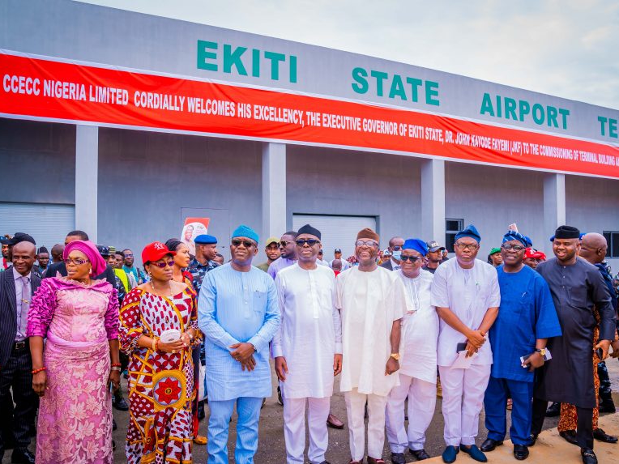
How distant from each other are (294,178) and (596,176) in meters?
9.79

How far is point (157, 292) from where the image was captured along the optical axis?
3487 mm

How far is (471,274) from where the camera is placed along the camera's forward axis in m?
3.95

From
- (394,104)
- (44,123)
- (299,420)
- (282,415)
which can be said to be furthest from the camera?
(394,104)

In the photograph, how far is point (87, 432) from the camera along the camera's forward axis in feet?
10.9

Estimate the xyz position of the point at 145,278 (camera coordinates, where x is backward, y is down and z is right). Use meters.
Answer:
(-9.41, 0.92, -3.26)

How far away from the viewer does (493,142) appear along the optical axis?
503 inches

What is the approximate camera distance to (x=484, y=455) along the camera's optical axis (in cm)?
379

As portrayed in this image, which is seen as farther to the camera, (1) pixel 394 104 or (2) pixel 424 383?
(1) pixel 394 104

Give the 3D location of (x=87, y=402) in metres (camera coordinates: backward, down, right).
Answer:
(-3.35, 1.20, -1.56)

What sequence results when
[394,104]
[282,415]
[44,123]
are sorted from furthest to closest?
[394,104] → [44,123] → [282,415]

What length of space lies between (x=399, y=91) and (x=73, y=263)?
1042 cm

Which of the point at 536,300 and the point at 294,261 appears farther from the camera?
the point at 294,261

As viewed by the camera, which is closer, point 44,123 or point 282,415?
point 282,415

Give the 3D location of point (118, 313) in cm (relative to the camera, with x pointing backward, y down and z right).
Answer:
(-365, 63, -147)

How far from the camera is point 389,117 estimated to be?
441 inches

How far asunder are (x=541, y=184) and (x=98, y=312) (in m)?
15.8

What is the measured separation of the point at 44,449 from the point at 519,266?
390 centimetres

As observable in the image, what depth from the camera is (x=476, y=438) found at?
4.43m

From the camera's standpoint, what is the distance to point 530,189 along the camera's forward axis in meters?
15.7

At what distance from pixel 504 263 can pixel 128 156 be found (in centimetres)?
846

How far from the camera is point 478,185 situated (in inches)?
573

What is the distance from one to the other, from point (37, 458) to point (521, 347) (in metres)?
3.73
